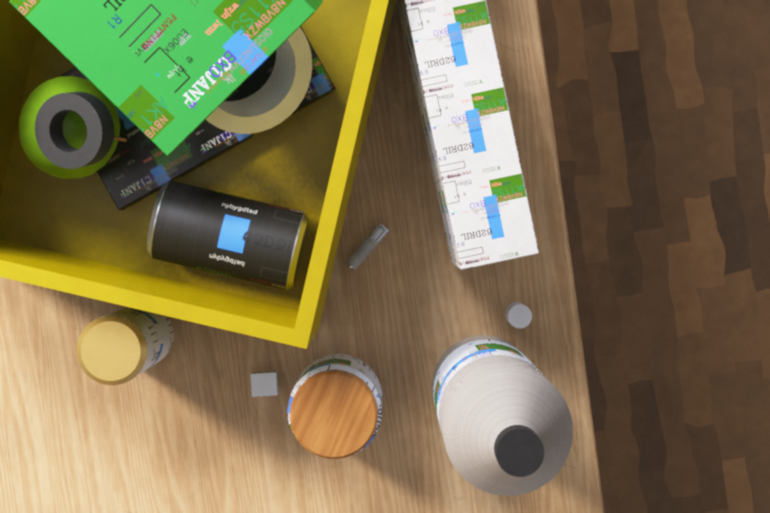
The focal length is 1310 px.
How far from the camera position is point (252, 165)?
1.114 m

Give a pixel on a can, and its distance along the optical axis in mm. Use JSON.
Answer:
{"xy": [227, 235], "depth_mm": 1050}

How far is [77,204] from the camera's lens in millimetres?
1115

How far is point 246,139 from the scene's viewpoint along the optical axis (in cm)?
110.7

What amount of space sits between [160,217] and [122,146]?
84 mm

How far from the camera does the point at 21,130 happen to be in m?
1.028

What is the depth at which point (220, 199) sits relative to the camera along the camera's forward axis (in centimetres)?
106.3

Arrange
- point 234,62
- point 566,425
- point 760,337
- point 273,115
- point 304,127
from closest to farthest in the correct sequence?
1. point 566,425
2. point 234,62
3. point 273,115
4. point 304,127
5. point 760,337

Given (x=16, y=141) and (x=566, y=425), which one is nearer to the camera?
(x=566, y=425)

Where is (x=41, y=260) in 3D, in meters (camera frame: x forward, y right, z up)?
(1.019, -0.267, -0.003)

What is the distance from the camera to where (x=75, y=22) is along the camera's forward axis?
954 mm

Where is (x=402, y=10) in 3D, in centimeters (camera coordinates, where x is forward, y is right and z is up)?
(103.5, 1.4, 19.4)

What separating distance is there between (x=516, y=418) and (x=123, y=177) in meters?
0.429

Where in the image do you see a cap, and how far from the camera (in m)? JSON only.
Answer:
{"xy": [518, 315], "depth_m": 1.090}

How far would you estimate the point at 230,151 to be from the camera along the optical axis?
1.114 meters

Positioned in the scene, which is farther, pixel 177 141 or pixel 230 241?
pixel 230 241

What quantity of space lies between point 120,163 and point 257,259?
5.80 inches

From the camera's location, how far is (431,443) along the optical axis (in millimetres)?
1125

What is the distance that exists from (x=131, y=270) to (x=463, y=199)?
0.314 meters
